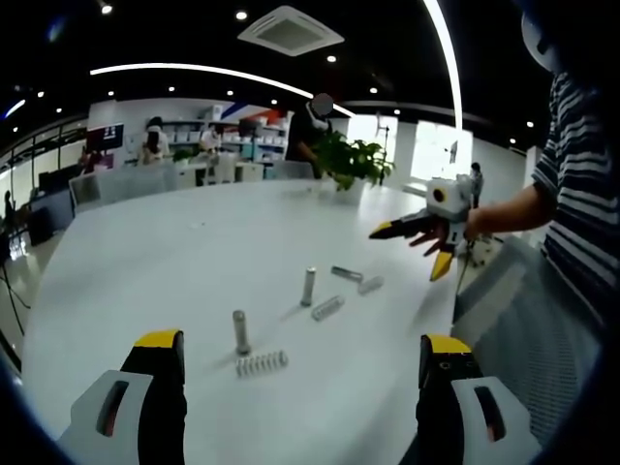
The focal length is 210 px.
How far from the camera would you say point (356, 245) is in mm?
485

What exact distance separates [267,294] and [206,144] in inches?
160.72

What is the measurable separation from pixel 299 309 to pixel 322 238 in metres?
0.26

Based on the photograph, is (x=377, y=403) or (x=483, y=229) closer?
(x=377, y=403)

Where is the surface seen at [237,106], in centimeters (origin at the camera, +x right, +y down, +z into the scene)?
(-177.0, -343.8, 421.9)

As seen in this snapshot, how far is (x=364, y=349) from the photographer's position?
8.21 inches

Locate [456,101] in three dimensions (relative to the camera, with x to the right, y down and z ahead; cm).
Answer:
(244.1, -227.5, 208.0)

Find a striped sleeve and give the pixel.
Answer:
[548, 170]

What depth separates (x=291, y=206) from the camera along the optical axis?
76.0cm

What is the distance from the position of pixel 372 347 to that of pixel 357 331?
0.03 m

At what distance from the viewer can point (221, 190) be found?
0.95 metres

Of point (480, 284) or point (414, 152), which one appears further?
point (414, 152)

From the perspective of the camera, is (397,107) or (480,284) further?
(397,107)

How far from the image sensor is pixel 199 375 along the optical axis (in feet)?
0.49

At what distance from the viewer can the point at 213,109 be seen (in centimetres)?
391.4

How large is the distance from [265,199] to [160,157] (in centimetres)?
194.1

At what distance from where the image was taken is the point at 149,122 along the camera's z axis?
162.2 centimetres

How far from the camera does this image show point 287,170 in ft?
4.72
